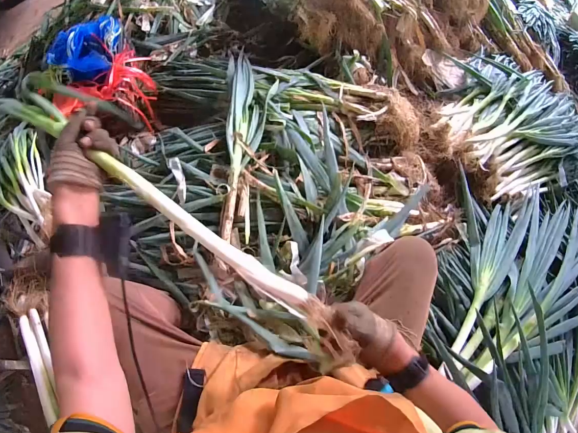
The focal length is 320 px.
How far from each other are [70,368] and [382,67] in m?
1.48

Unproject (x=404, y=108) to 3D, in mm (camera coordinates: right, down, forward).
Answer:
(418, -375, 1021)

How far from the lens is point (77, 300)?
0.27m

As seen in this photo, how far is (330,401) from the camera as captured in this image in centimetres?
21.4

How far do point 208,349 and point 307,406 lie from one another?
319 mm

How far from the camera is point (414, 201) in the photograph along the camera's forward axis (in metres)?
0.95

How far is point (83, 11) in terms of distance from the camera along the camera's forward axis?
101.5 cm

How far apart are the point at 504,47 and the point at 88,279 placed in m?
2.28

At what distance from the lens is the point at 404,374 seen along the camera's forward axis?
361 millimetres

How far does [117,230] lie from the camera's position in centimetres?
31.2

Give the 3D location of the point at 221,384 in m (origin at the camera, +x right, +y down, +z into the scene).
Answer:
(-0.093, 0.252, 0.414)

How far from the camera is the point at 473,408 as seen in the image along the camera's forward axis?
32.1cm

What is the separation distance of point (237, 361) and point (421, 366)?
288 mm

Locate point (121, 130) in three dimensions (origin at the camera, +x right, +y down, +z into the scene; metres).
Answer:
(-0.684, -0.352, 1.125)

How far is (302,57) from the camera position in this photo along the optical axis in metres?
1.24

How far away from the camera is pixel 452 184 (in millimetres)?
1126

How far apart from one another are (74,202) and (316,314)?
0.31 metres

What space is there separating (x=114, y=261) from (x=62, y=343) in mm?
115
